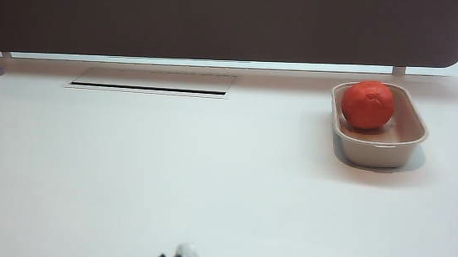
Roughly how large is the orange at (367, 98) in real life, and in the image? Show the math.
True size ~ 7.1 cm
Edges: (367, 80), (367, 128)
Size in pixels = 128 - 80 = 48 px
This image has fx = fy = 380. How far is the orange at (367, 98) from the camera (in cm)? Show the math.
Depth = focal length * true size / size in pixels = 380 * 7.1 / 48 = 56.2 cm
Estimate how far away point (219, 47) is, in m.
0.829
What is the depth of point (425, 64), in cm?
71.3
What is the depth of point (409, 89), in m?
0.699
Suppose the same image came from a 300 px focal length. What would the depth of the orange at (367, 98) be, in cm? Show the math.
Depth = focal length * true size / size in pixels = 300 * 7.1 / 48 = 44.4 cm
